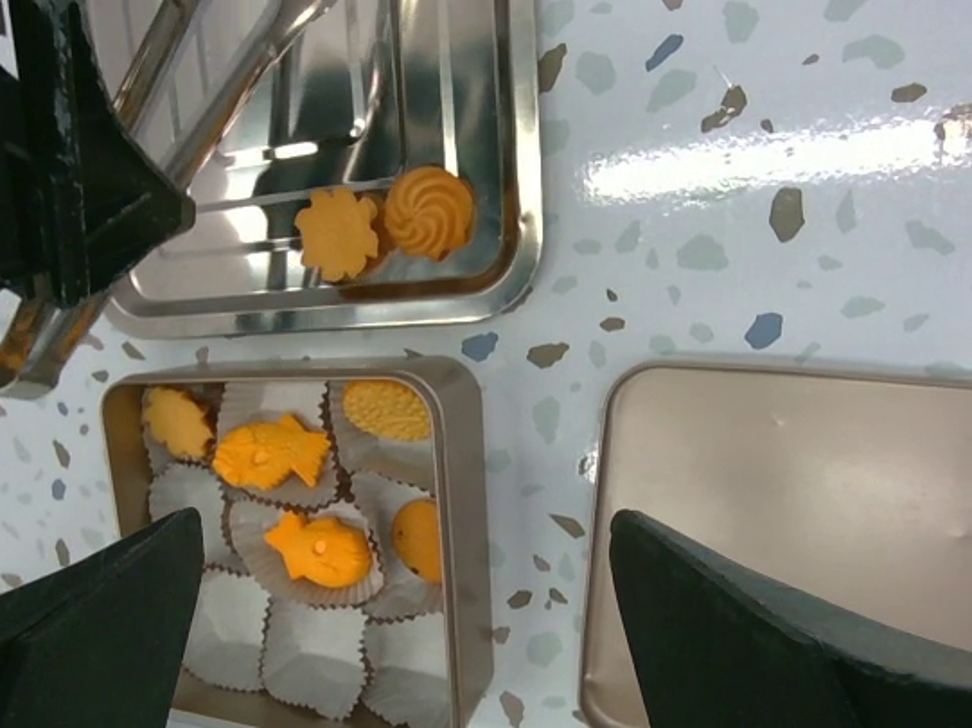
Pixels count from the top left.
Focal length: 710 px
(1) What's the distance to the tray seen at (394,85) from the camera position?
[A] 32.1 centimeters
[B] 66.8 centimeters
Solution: [A]
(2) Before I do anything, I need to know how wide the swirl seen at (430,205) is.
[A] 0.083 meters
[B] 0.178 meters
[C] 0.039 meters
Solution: [C]
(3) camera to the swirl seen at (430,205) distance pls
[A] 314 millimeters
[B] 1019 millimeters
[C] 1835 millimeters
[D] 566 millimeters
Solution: [A]
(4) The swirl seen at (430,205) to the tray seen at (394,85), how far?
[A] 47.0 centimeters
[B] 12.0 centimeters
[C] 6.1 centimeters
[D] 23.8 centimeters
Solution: [C]
